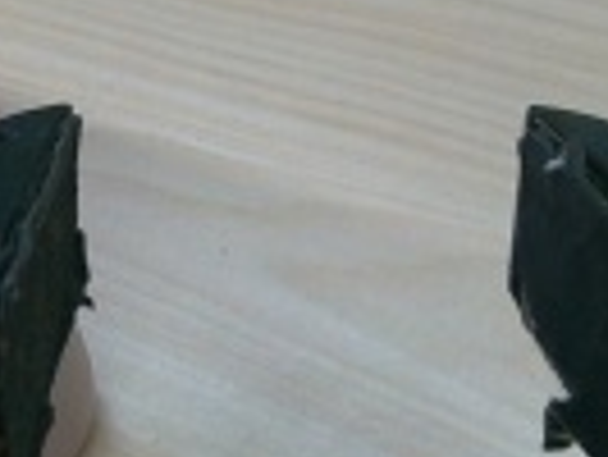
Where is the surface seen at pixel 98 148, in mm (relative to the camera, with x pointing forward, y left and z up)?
(277, 58, 23)

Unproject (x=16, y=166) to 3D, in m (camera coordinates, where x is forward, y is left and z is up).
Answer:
(0.086, 0.025, 0.005)

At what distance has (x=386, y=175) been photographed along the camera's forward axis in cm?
26.8

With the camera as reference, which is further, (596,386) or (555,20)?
(555,20)

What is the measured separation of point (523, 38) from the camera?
297mm

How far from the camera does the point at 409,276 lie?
0.817ft

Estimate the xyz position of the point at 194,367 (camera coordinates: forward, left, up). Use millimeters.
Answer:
(235, 26, -32)

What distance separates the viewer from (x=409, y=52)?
0.968 feet

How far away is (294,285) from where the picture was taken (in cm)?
24.8

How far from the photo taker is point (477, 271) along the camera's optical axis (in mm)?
249

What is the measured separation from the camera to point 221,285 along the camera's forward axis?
0.25 m

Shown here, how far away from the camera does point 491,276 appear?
0.815 ft

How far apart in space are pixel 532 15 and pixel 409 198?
0.08 m

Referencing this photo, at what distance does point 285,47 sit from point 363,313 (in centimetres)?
9.4

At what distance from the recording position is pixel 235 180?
0.879ft

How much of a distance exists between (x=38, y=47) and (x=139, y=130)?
1.98 inches

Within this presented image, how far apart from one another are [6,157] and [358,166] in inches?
7.35
